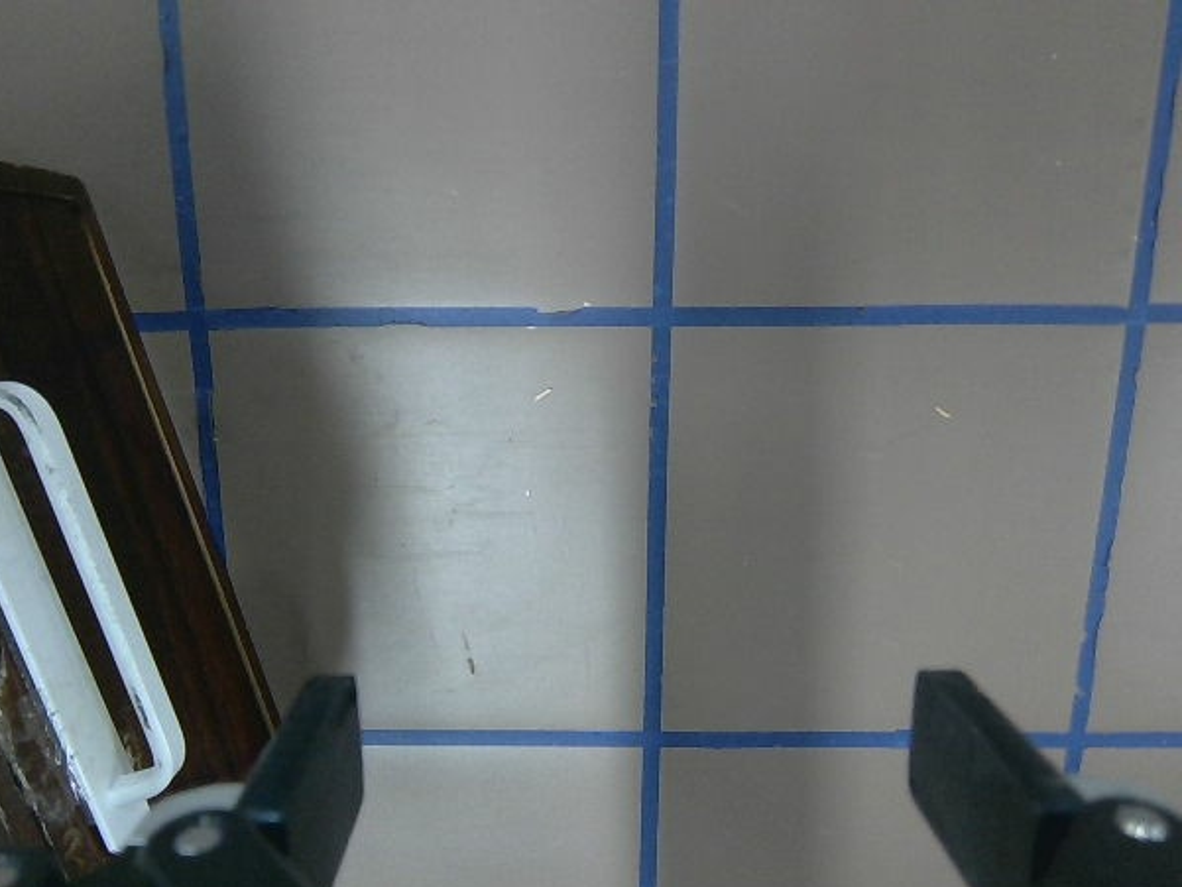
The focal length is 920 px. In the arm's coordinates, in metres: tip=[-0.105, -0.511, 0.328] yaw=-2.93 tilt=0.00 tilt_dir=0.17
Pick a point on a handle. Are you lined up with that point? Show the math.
Handle: at (117, 791)
Going straight down, the gripper lands at: (605, 415)
Error right in the picture ≈ -0.189 m
Error up in the picture ≈ -0.117 m
Picture right, in the arm's axes = (cos(yaw), sin(yaw)) = (cos(-2.93), sin(-2.93)) = (-0.978, -0.210)
Picture up, in the arm's axes = (-sin(yaw), cos(yaw)) = (0.210, -0.978)
Move = error right · picture right + error up · picture up = -0.189 · (-0.978, -0.210) + (-0.117) · (0.210, -0.978) = (0.160, 0.154) m
Target = tip + move = (-0.105, -0.511) + (0.160, 0.154) = (0.055, -0.357) m
Distance to move = √(0.160² + 0.154²) = 0.222 m
Lined up (within 0.02 m)? 0.222 ≥ 0.02, so no
